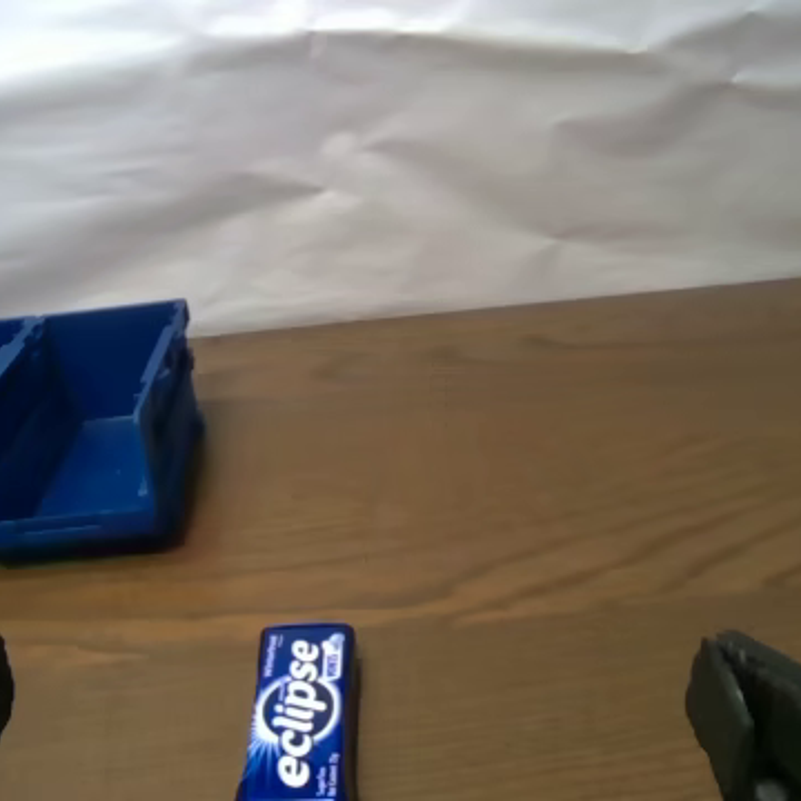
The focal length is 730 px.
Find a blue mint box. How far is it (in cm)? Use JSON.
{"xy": [301, 759], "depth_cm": 24.6}
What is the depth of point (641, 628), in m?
0.314
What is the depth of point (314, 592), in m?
0.349
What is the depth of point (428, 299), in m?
0.618
